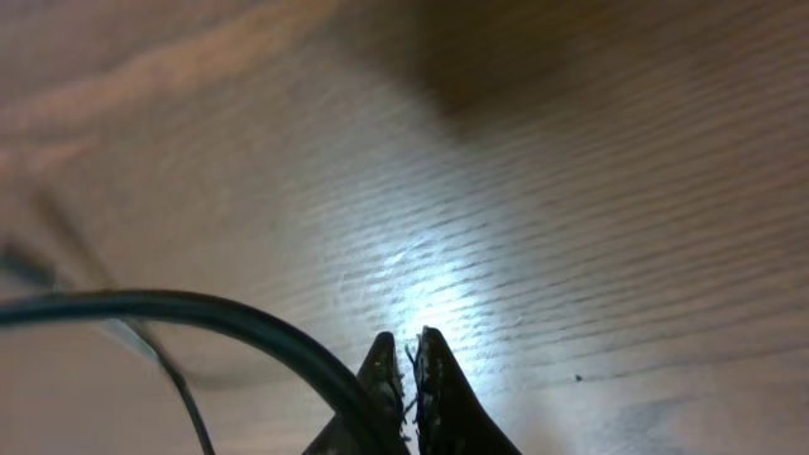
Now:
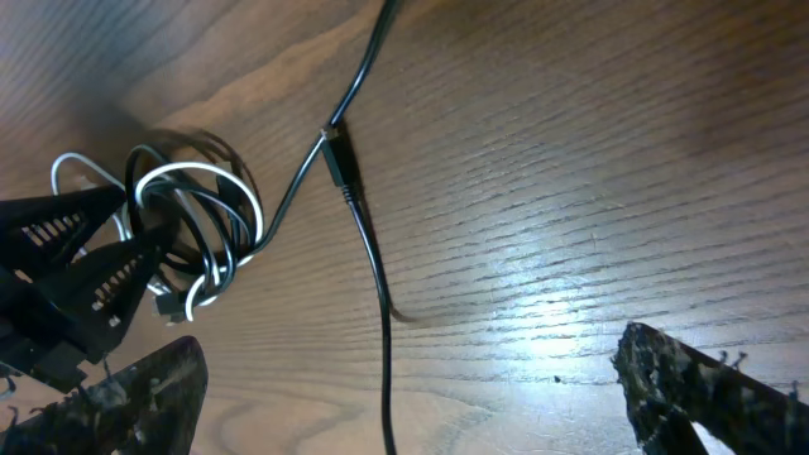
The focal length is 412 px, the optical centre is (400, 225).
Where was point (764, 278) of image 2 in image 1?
[778, 256]
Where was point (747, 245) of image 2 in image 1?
[768, 227]
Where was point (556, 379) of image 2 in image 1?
[578, 378]
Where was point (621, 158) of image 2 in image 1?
[665, 148]
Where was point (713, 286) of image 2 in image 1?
[735, 267]
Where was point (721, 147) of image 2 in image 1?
[758, 136]
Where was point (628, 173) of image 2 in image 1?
[671, 163]
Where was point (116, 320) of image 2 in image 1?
out of view
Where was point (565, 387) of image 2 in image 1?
[585, 384]
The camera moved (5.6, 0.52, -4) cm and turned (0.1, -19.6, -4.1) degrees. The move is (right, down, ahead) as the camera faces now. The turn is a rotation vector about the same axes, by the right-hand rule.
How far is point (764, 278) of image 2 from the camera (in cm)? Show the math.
Same point in image 1: (778, 256)
Lens distortion: small
Corrected for the turn = (778, 256) rotated by (-0.1, 19.6, 4.1) degrees = (1173, 324)
Parallax in x = 1173 - 764 = 409 px
Pixels from centre = 1173 - 400 = 773 px
Depth = (focal length * move right - pixels from centre * move ahead) / parallax = (412 * 5.6 - 773 * (-4)) / 409 = (2307.2 - (-3092)) / 409 = 5399.2 / 409 = 13.2 cm
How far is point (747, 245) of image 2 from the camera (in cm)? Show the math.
Same point in image 1: (768, 227)
Lens distortion: small
Corrected for the turn = (768, 227) rotated by (-0.1, 19.6, 4.1) degrees = (1153, 277)
Parallax in x = 1153 - 747 = 406 px
Pixels from centre = 1153 - 400 = 753 px
Depth = (focal length * move right - pixels from centre * move ahead) / parallax = (412 * 5.6 - 753 * (-4)) / 406 = (2307.2 - (-3012)) / 406 = 5319.2 / 406 = 13.1 cm
